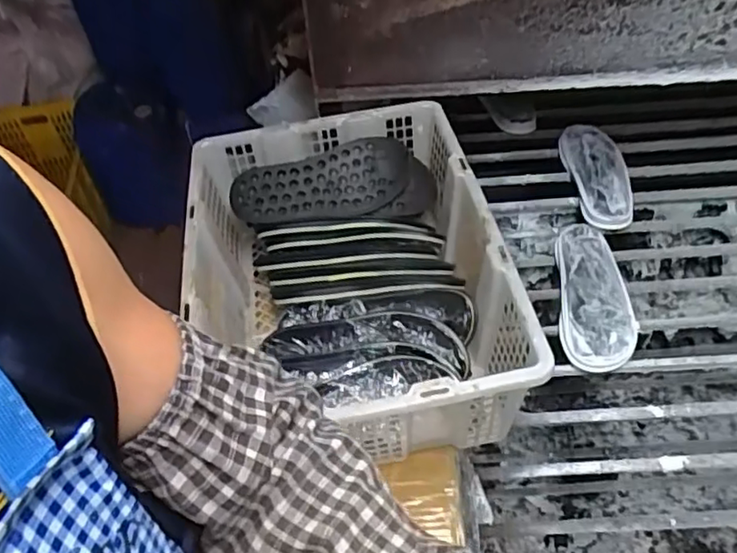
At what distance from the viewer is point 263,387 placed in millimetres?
380

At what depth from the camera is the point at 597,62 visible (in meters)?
0.870

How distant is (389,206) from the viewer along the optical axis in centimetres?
86.0

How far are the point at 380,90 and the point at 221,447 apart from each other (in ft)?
2.174

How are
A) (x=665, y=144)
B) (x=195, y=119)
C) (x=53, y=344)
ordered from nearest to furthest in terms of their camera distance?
(x=53, y=344)
(x=665, y=144)
(x=195, y=119)

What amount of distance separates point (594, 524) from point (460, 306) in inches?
10.94

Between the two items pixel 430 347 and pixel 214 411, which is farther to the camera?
pixel 430 347

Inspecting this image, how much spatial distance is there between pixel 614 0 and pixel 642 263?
0.472 metres

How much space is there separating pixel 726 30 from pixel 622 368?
1.587 feet

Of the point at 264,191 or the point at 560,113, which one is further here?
the point at 560,113

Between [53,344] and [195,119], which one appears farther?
[195,119]

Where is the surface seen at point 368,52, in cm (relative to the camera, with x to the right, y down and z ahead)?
(-0.1, -31.4, 87.7)

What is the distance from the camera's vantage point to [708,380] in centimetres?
116.7

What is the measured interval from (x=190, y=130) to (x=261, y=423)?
167.6cm

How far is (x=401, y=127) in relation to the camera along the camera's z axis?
886 millimetres

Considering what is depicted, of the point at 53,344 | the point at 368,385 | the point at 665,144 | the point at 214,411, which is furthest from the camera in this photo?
the point at 665,144

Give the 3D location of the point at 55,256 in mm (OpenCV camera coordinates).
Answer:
(-127, -8, 255)

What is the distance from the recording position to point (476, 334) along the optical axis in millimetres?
723

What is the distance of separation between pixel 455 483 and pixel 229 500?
0.376m

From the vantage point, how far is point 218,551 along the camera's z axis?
1.275 feet

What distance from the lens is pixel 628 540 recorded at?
1166mm

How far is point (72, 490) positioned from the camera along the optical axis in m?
0.242

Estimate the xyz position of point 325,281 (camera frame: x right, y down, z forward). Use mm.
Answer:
(-55, 7, 802)
